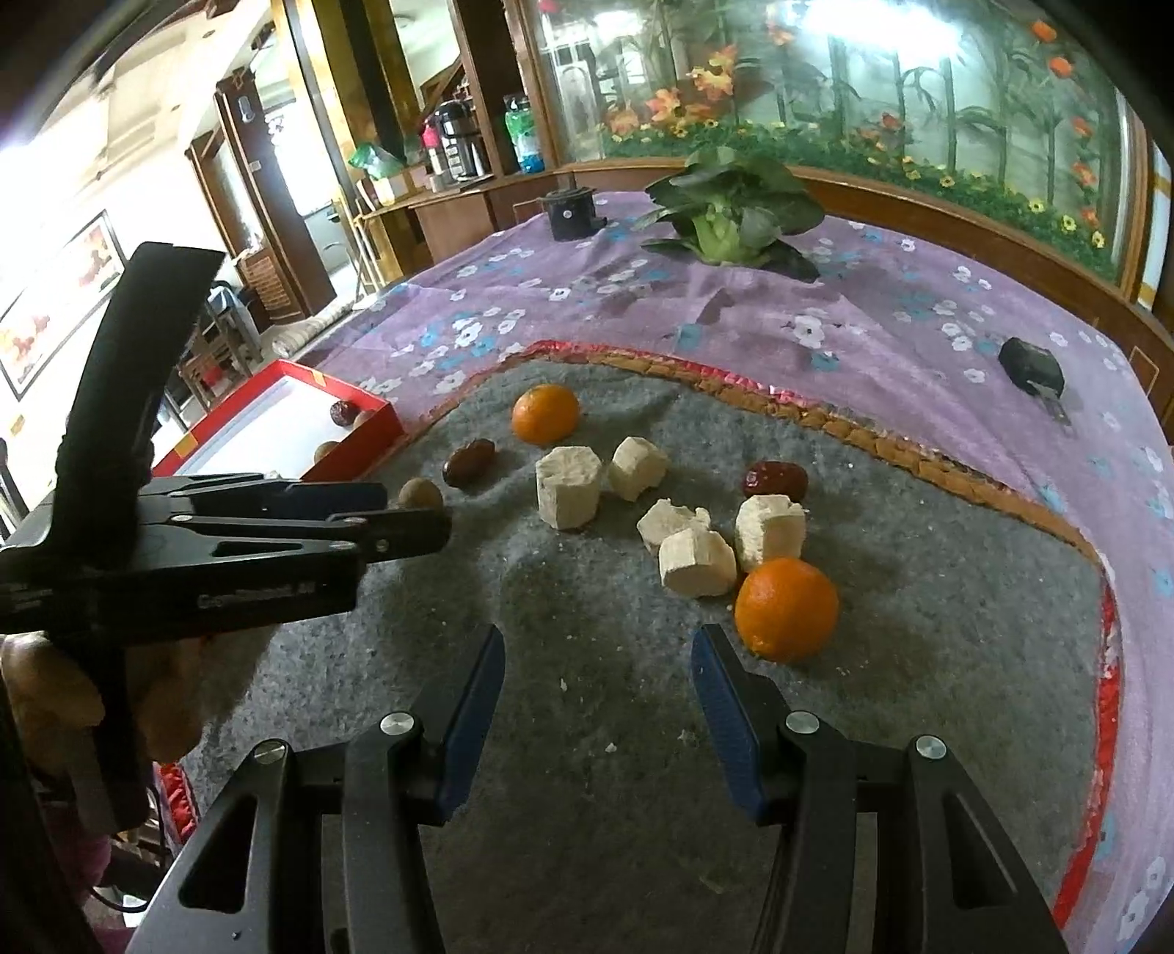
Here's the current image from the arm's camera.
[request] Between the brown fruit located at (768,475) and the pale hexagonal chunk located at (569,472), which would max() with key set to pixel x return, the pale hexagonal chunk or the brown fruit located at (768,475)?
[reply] the brown fruit
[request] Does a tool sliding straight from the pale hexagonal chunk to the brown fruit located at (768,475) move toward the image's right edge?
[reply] yes
